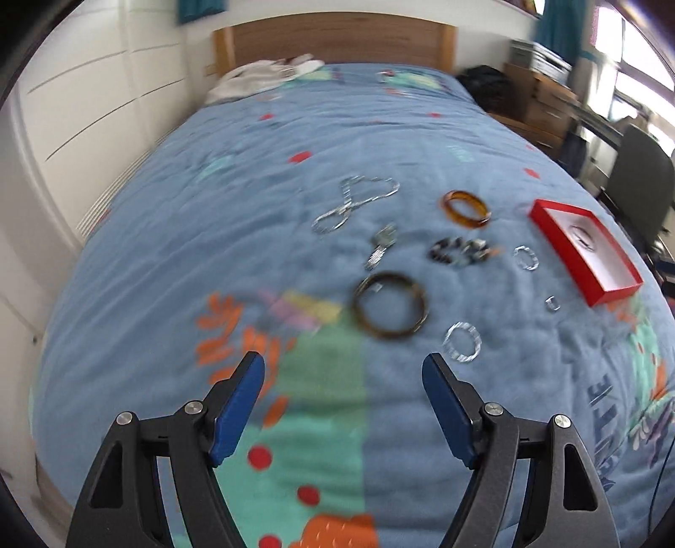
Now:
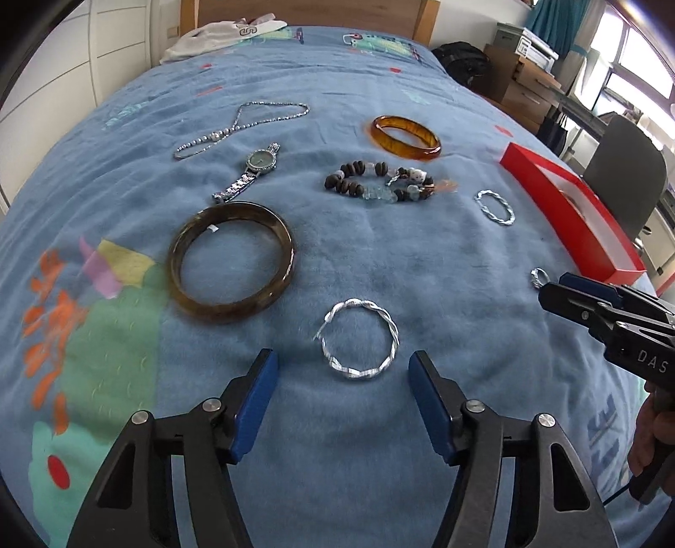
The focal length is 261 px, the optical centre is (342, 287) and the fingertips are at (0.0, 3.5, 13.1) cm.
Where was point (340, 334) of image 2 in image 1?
[454, 340]
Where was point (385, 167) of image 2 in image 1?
[460, 240]
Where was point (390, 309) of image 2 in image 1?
[474, 327]
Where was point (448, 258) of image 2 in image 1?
[500, 298]
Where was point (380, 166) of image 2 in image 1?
[458, 240]
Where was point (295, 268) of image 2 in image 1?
[429, 310]
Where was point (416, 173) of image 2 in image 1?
[478, 243]
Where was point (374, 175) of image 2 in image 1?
[455, 246]
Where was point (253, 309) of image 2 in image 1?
[411, 331]
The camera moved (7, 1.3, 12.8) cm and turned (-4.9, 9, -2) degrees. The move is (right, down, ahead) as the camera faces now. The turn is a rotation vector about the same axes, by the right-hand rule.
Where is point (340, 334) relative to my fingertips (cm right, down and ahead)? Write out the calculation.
In image 1: (454, 340)
Lens distortion: too large to triangulate
Depth by eye ≈ 12.2 cm
Right of the camera = (x − centre x) × depth / focal length = (340 − 342) × 12.2 / 261 = -0.1 cm
Down from the camera = (y − centre y) × depth / focal length = (334 − 287) × 12.2 / 261 = 2.2 cm
From the fingertips = (right, down, depth) − fingertips = (-0.1, 2.2, 12.2) − (0.0, 3.5, 13.1) = (-0.1, -1.3, -0.9) cm
Between the fingers? maybe
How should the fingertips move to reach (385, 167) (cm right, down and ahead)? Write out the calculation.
In image 1: (460, 240)
Lens distortion: too large to triangulate
Depth by eye ≈ 18.4 cm
Right of the camera ≈ 3.3 cm
Down from the camera ≈ -9.3 cm
From the fingertips = (right, down, depth) − fingertips = (3.3, -9.3, 18.4) − (0.0, 3.5, 13.1) = (3.3, -12.8, 5.3) cm
Between the fingers? no
